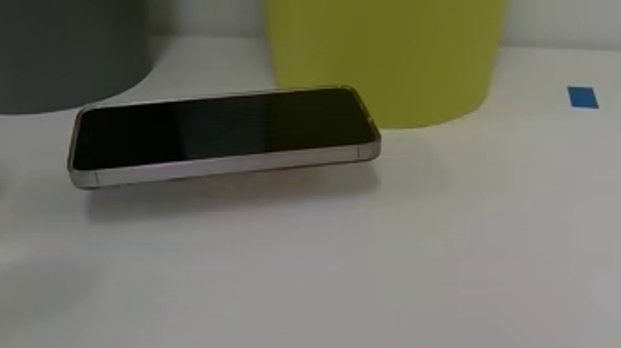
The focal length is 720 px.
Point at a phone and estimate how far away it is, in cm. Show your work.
Position in the image: (102, 147)
Edges: (71, 150), (369, 119)
Apparent size = √((369 − 71)² + (150 − 119)²) = 300 px
True size ≈ 16.0 cm
Depth = focal length × true size / apparent size = 720 × 16.0 / 300 = 38.4 cm
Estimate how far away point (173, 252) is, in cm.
36.0
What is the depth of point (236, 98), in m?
0.418
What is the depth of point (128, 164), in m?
0.357
